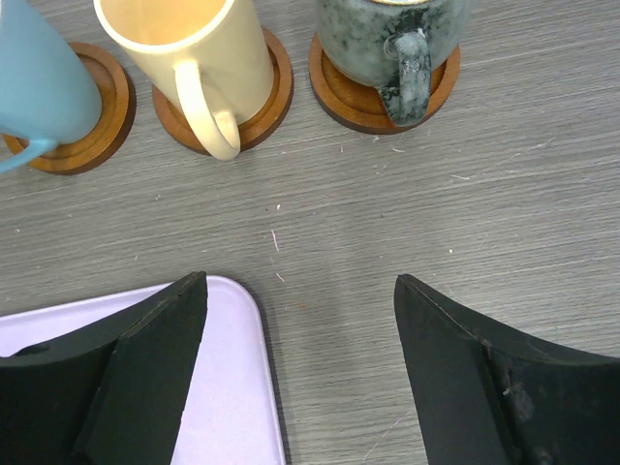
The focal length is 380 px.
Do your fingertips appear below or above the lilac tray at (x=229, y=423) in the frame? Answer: In the frame, the fingertips are above the lilac tray at (x=229, y=423).
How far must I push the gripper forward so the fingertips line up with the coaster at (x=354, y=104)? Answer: Close to 167 millimetres.
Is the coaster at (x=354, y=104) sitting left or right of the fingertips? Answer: That's right.
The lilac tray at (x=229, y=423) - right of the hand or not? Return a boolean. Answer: False
